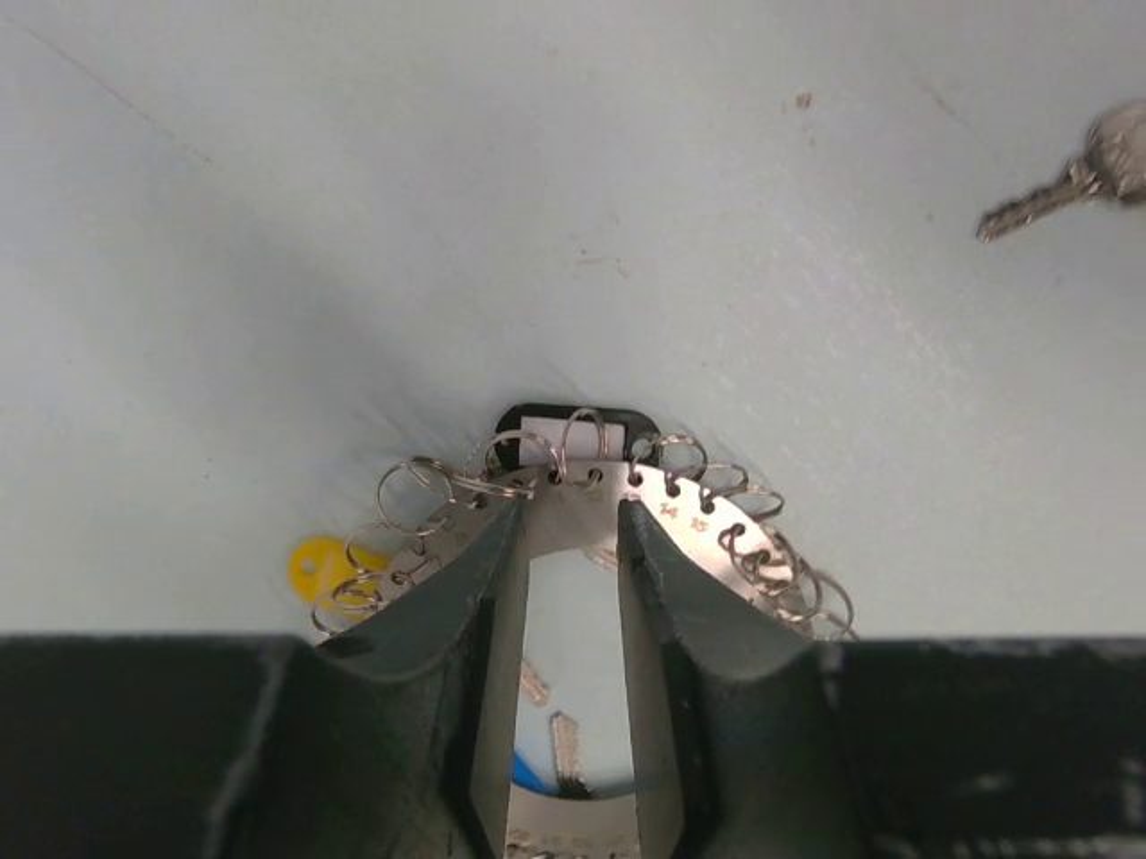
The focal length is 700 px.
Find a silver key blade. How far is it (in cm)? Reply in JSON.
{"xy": [1080, 183], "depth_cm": 18.8}
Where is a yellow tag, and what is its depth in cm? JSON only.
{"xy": [319, 568], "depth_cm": 21.5}
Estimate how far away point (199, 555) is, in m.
0.216
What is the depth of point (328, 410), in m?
0.206
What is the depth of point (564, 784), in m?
0.227
